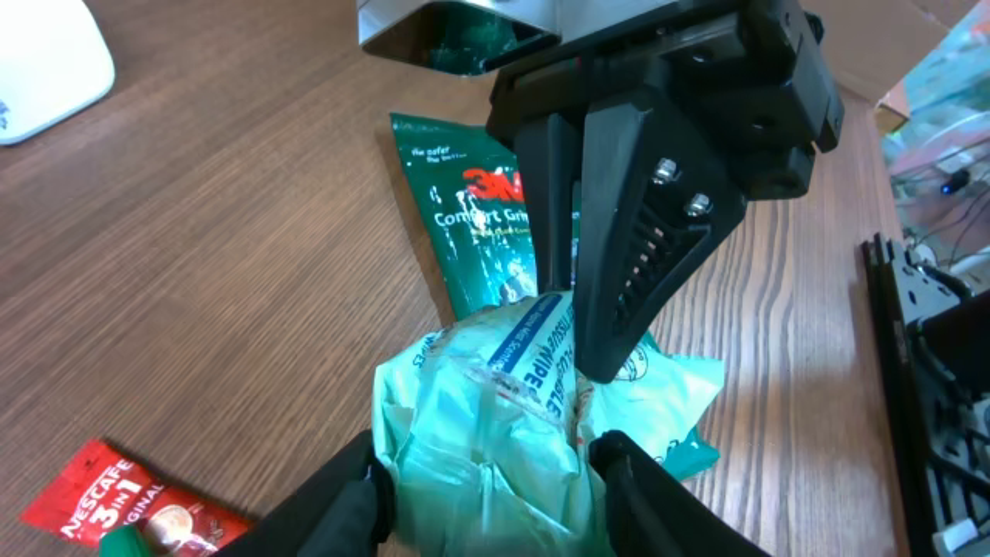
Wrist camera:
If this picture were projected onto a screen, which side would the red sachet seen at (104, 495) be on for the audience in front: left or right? Left
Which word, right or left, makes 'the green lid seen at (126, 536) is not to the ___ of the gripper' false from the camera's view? Left
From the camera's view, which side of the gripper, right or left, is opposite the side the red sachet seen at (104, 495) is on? Right
